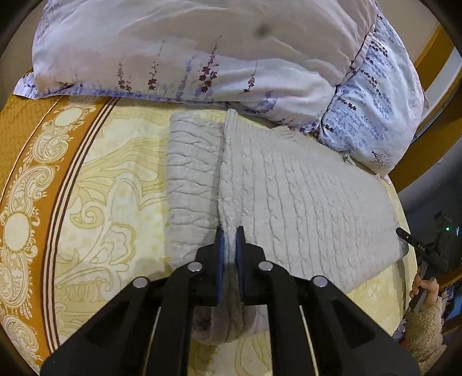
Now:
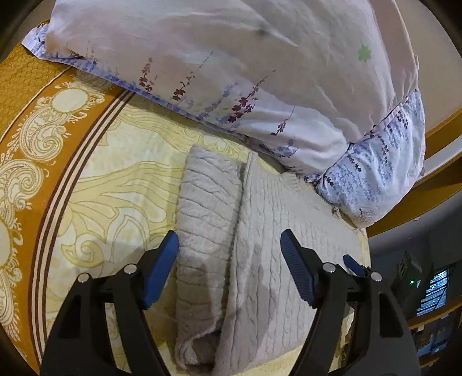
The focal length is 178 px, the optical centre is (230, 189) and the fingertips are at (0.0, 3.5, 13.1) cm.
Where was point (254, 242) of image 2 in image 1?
[243, 183]
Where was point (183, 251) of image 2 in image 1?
[171, 196]
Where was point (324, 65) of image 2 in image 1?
[262, 14]
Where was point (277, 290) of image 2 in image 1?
[282, 229]
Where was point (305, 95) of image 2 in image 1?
[261, 47]
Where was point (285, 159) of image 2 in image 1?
[271, 113]
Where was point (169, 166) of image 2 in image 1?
[156, 139]
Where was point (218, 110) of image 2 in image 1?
[189, 86]
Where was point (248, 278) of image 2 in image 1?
[239, 217]
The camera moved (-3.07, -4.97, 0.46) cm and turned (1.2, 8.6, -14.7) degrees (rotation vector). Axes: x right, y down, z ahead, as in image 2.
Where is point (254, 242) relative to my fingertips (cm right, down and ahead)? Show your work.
Match in image 1: (243, 183)
Lens distortion: small
With the camera's turn undone = (243, 183) rotated by (-1.2, -8.6, 14.7) degrees = (217, 187)
Parallax in y = 187 − 242 = -55 px
Pixels from centre = 187 − 189 = -2 px
Depth = (focal length × move down − pixels from centre × move ahead) / parallax = (178 × (-4.97) − (-2) × 0.46) / (-55) = (-884.66 − (-0.92)) / (-55) = -883.74 / (-55) = 16.1 cm
Right of the camera ≈ 2.3 cm
Down from the camera ≈ 5.0 cm
Offset = (right, down, depth) − fingertips = (2.3, 5.0, 16.1) − (0.0, 3.5, 13.1) = (2.3, 1.5, 3.0) cm
Between the fingers? no
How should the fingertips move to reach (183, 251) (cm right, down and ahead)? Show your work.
Match in image 1: (171, 196)
Lens distortion: small
With the camera's turn undone = (171, 196) rotated by (-1.2, -8.6, 14.7) degrees = (140, 181)
Parallax in y = 181 − 251 = -70 px
Pixels from centre = 181 − 189 = -8 px
Depth = (focal length × move down − pixels from centre × move ahead) / parallax = (178 × (-4.97) − (-8) × 0.46) / (-70) = (-884.66 − (-3.68)) / (-70) = -880.98 / (-70) = 12.6 cm
Right of the camera ≈ -3.5 cm
Down from the camera ≈ 4.7 cm
Offset = (right, down, depth) − fingertips = (-3.5, 4.7, 12.6) − (0.0, 3.5, 13.1) = (-3.5, 1.2, -0.5) cm
Between the fingers? maybe
